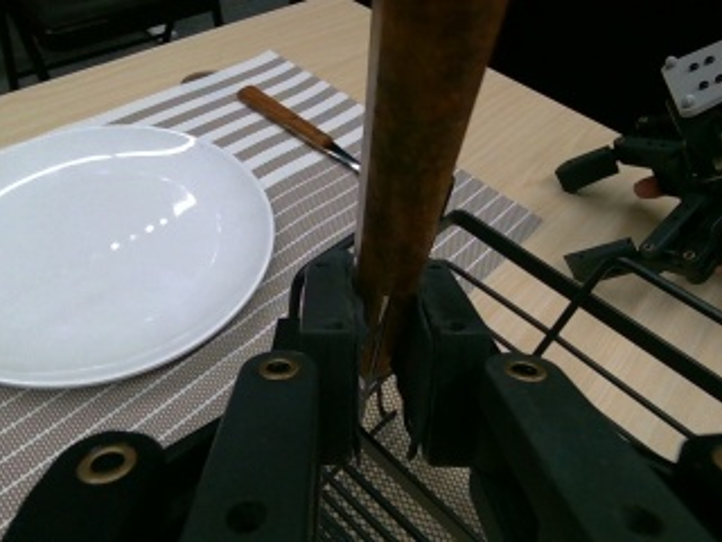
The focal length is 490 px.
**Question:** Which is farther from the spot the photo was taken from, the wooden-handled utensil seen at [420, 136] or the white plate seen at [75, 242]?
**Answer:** Ranking the wooden-handled utensil seen at [420, 136] and the white plate seen at [75, 242] by depth, the farther comes out as the white plate.

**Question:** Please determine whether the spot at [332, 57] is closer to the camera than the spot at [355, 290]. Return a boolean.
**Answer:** false

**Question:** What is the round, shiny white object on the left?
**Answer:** It is a white plate.

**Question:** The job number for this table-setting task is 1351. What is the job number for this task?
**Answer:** 1351

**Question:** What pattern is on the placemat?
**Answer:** Stripes

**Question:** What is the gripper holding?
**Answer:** It is holding something with a brown wooden handle.

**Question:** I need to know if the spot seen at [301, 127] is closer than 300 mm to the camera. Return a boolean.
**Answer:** false

